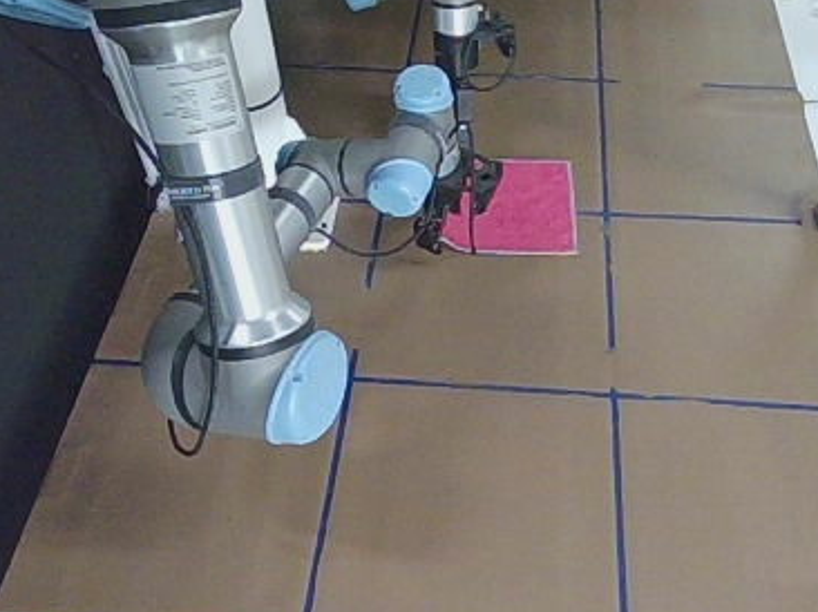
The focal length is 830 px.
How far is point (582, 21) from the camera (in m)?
1.839
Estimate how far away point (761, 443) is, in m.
1.191
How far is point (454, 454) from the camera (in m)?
1.183
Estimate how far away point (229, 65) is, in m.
0.676
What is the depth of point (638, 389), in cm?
125.0
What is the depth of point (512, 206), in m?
1.473
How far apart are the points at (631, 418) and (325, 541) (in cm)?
47.7
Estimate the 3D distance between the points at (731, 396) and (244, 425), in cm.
74.9
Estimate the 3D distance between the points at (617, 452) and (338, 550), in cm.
41.8
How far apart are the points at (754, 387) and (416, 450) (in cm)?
52.2
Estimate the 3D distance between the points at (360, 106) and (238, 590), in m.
1.023
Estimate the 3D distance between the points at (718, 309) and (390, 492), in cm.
62.2
